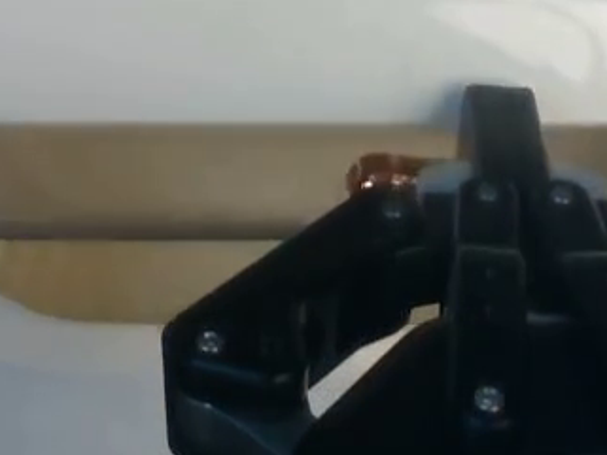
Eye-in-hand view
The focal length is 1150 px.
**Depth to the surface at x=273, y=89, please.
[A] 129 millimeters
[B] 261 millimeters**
[B] 261 millimeters

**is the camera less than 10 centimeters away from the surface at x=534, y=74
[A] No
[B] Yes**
[A] No

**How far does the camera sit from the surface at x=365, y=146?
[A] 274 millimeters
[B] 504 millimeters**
[A] 274 millimeters

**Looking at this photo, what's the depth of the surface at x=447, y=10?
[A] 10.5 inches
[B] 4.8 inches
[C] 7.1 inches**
[A] 10.5 inches

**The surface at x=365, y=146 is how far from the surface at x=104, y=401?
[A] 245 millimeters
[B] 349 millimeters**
[B] 349 millimeters

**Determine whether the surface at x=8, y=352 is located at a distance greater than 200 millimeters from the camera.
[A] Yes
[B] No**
[A] Yes

